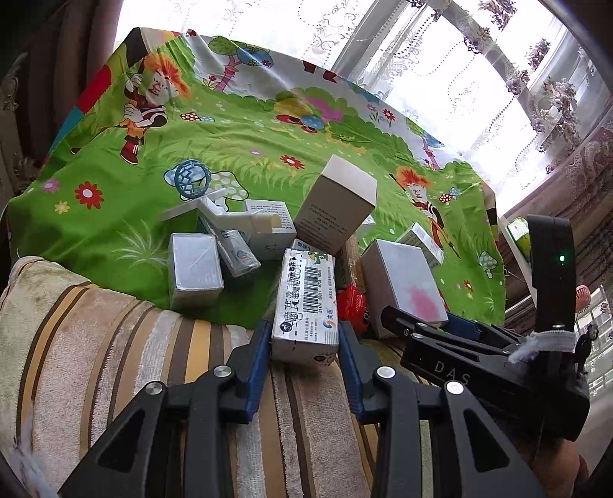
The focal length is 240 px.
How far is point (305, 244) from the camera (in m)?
0.20
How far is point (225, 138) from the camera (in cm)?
31.3
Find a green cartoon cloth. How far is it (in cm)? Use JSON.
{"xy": [263, 116], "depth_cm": 40.5}
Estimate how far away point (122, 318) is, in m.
0.10
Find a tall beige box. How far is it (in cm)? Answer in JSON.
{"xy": [341, 199], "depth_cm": 17.8}
